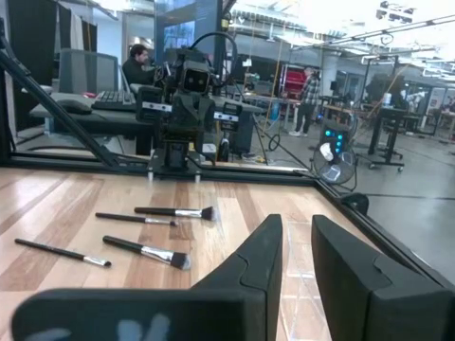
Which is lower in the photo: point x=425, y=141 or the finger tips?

the finger tips

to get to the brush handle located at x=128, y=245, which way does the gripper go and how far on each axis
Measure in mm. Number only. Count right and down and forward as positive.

-205, 192, 270

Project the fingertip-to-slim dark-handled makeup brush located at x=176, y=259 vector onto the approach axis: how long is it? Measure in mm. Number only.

251

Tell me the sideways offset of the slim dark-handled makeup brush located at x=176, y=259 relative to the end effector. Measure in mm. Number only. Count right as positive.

-133

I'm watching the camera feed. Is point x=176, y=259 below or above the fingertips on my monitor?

below

